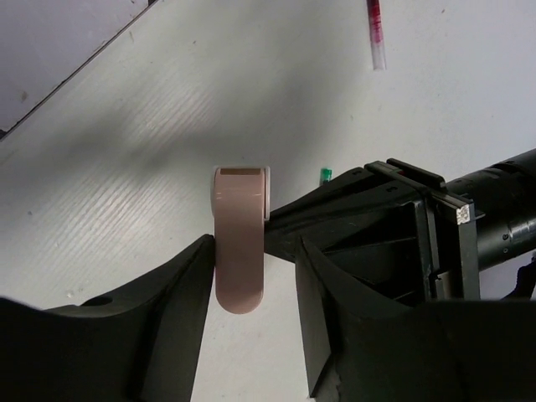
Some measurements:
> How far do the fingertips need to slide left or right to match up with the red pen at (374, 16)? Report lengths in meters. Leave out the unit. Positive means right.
0.118
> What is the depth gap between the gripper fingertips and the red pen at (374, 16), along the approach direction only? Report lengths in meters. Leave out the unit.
0.294
